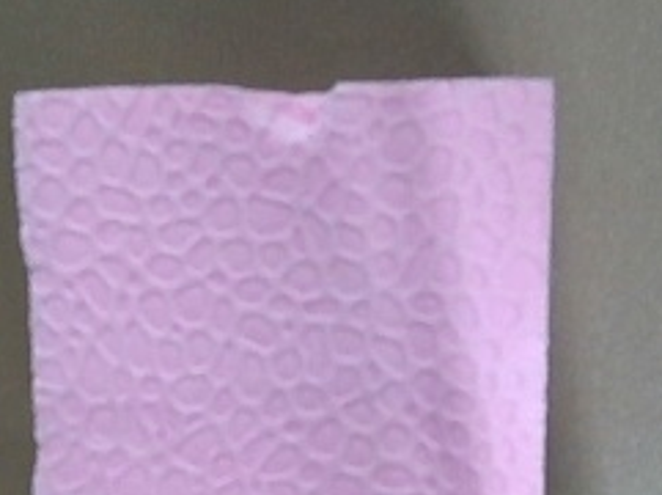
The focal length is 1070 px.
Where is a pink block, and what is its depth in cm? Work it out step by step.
Location: (289, 287)
Endpoints: (34, 350), (545, 350)
Size in the image = 545 − 34 = 511 px
Physical size ≈ 5.7 cm
Depth = focal length × physical size / size in the image = 1070 × 5.7 / 511 = 11.9 cm
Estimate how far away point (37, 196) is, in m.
0.12
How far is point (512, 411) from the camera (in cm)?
11.6
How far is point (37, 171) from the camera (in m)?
0.12
